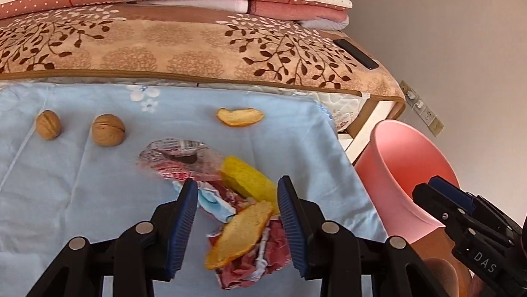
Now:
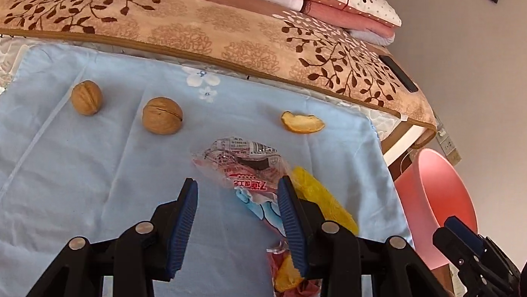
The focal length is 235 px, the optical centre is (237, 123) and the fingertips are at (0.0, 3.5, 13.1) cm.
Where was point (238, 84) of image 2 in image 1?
[181, 92]
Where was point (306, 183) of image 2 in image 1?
[238, 170]
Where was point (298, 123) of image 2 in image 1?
[236, 117]
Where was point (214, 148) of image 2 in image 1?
[147, 149]
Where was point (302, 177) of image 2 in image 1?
[233, 165]
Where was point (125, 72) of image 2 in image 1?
[78, 99]
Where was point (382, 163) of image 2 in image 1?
[334, 143]
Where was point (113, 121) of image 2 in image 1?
[71, 141]
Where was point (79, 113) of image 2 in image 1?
[43, 139]
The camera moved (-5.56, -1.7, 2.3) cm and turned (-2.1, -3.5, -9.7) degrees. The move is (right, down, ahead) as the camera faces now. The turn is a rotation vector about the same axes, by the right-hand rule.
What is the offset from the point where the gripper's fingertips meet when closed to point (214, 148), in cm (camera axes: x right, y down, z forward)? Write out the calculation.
Same point in image 1: (147, 149)
Lens distortion: too large to triangulate
Depth ≈ 19.5 cm
Right of the camera = (x − centre x) × depth ÷ focal length = (214 − 237) × 19.5 ÷ 235 = -1.9 cm
Down from the camera = (y − centre y) × depth ÷ focal length = (148 − 123) × 19.5 ÷ 235 = 2.1 cm
Offset = (right, down, depth) − fingertips = (-1.9, 2.1, 19.5) − (0.0, 3.5, 13.1) = (-1.9, -1.4, 6.4) cm
Between the fingers? no
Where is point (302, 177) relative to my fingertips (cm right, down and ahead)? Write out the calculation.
Same point in image 1: (233, 165)
Lens distortion: small
With the camera's turn undone = (233, 165) rotated by (2.1, 3.5, 9.7) degrees = (241, 156)
Parallax in x = 241 − 302 = -61 px
Pixels from centre = 241 − 237 = 4 px
Depth = (focal length × move right − pixels from centre × move ahead) ÷ parallax = (235 × (-5.56) − 4 × 2.3) ÷ (-61) = (-1306.6 − 9.2) ÷ (-61) = -1315.8 ÷ (-61) = 21.6 cm
Right of the camera ≈ 6.3 cm
Down from the camera ≈ 5.2 cm
Offset = (right, down, depth) − fingertips = (6.3, 5.2, 21.6) − (0.0, 3.5, 13.1) = (6.3, 1.7, 8.5) cm
Between the fingers? no
